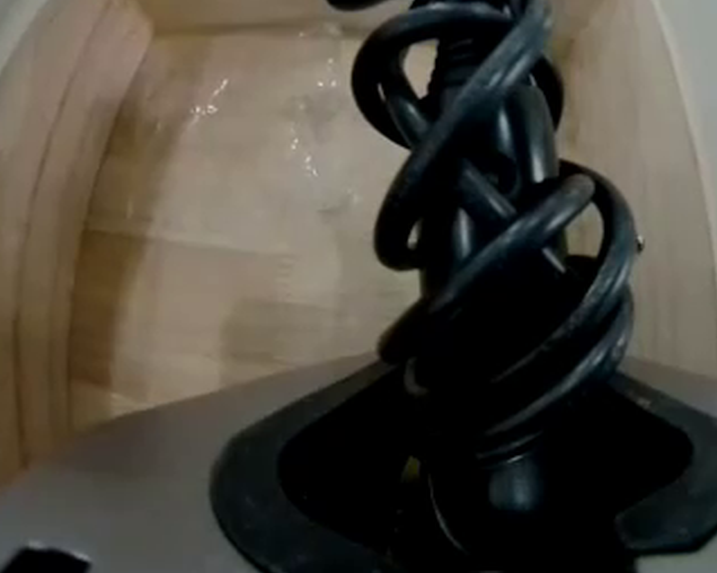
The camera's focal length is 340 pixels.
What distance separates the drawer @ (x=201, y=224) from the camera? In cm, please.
approx. 16.0 centimeters
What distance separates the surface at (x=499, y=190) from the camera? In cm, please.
approx. 7.0 centimeters
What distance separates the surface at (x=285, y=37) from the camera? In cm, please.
approx. 15.6 centimeters
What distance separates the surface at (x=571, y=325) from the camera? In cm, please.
approx. 6.2 centimeters
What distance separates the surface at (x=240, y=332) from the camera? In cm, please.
approx. 15.6 centimeters
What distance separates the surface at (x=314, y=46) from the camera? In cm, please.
approx. 15.4 centimeters
